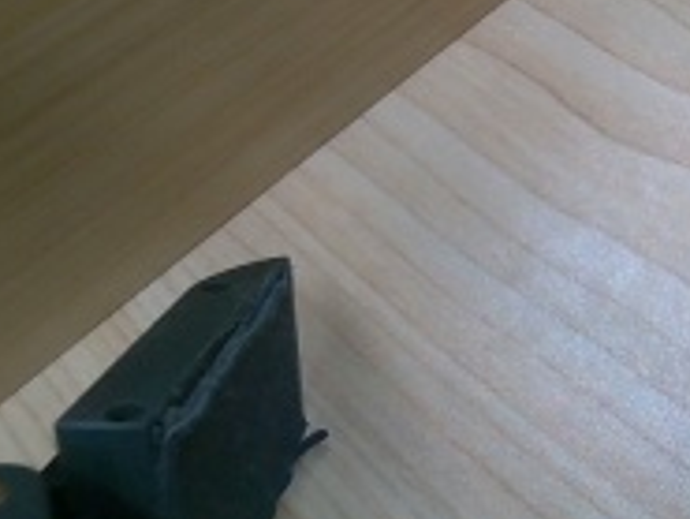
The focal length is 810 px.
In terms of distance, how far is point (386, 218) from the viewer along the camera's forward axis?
4.71 inches

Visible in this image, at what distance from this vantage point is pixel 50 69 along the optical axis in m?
0.09

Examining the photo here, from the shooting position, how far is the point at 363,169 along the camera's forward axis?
12.5 centimetres

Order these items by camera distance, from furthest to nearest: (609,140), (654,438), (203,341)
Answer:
1. (609,140)
2. (654,438)
3. (203,341)

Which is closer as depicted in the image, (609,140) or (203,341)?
(203,341)

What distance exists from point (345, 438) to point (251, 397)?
0.03 metres

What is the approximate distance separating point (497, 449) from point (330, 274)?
1.36 inches

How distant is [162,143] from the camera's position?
4.17 inches

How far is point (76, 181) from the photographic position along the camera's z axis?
101 mm

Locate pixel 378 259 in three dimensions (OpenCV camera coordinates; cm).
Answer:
(0.5, 0.0, 11.7)

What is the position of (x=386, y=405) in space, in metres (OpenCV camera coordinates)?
(0.006, 0.019, 0.106)

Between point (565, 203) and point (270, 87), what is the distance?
0.04 meters

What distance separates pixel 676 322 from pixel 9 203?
0.08 metres

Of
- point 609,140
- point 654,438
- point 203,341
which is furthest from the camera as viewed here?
point 609,140

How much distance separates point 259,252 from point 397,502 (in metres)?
0.04

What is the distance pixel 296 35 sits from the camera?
0.359 feet

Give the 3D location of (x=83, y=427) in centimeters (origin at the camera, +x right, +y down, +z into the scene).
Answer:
(-1.9, 1.2, 6.5)

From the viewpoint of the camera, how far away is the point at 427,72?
132 mm

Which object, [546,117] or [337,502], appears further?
[546,117]

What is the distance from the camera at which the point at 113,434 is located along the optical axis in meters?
0.06

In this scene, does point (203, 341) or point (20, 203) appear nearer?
point (203, 341)

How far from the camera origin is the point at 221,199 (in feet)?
0.39

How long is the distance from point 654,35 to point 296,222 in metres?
0.07
